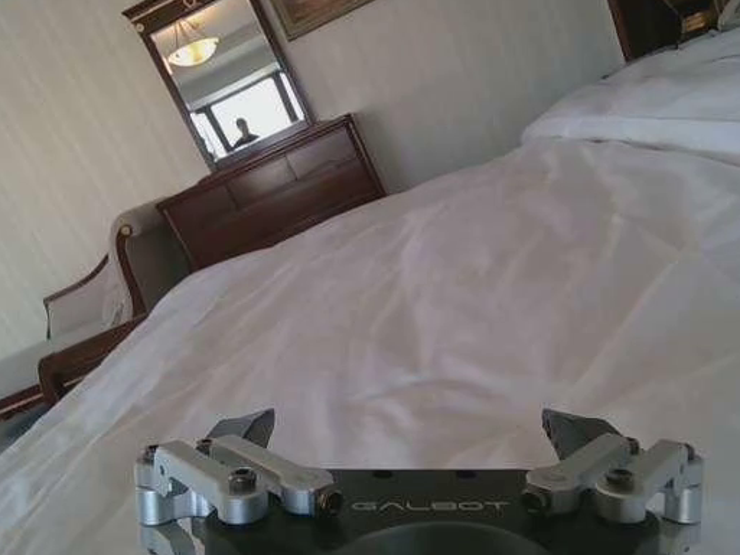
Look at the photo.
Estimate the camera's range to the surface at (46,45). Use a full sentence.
The distance from the camera to the surface at (46,45) is 331 cm.

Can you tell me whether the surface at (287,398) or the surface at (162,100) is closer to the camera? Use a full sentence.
Of the surface at (287,398) and the surface at (162,100), the shallower in depth is the surface at (287,398).

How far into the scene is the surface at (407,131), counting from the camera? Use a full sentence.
The camera's distance to the surface at (407,131) comes out to 338 cm.

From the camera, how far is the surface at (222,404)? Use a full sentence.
The z-distance from the camera to the surface at (222,404) is 61 cm.

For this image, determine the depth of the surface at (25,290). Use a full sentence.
The depth of the surface at (25,290) is 373 cm.

